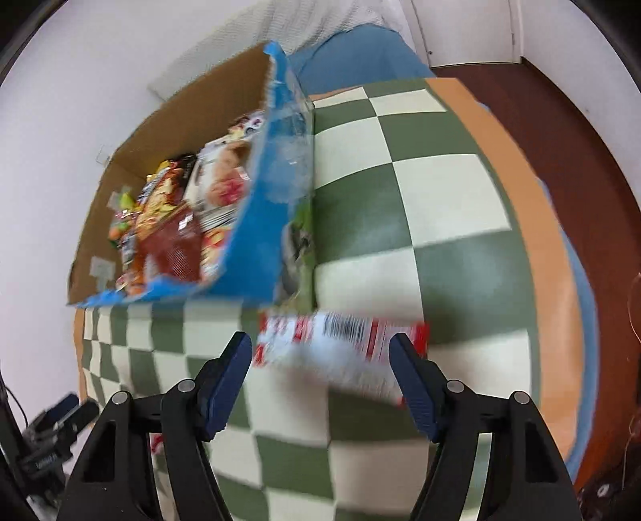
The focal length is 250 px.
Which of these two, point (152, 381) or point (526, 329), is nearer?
point (526, 329)

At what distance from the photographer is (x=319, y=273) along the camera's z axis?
0.200m

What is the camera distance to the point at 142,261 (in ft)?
0.767

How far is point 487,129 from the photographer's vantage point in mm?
174

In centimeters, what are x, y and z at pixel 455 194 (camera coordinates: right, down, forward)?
(10.8, -6.1, 16.9)

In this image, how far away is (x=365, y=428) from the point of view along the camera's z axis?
0.158m

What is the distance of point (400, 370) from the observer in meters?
0.099

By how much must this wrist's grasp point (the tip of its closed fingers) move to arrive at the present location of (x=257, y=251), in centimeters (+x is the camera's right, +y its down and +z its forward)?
(-3.0, -4.5, -1.8)

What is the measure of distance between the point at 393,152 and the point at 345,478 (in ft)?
0.950

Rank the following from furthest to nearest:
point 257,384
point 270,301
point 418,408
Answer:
point 257,384, point 270,301, point 418,408

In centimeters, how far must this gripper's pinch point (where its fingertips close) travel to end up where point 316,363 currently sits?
6.8

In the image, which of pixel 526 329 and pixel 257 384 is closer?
pixel 526 329

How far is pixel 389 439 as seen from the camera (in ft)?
0.489

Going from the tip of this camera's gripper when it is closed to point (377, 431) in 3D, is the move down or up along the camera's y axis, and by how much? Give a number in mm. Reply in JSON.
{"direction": "down", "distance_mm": 84}

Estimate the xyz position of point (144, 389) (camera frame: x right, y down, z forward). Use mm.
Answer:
(-257, 172, 260)

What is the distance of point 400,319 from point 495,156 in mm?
171

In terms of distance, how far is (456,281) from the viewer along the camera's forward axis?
15.9 centimetres

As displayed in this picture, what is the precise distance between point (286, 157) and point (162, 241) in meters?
0.144

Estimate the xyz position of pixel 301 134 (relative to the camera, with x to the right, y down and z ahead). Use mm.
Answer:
(-16, -116, 186)

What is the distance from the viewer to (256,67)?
0.201 metres

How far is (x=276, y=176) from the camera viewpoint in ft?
0.424

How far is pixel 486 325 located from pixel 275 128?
190 millimetres

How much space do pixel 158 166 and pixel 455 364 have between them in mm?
490

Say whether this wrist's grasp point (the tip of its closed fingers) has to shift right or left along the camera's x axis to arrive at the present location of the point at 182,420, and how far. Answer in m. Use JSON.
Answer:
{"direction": "left", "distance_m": 0.044}

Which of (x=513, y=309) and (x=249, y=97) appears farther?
(x=249, y=97)

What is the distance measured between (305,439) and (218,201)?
21.4 cm

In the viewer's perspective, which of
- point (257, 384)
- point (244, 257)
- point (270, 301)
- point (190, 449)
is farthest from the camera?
point (257, 384)
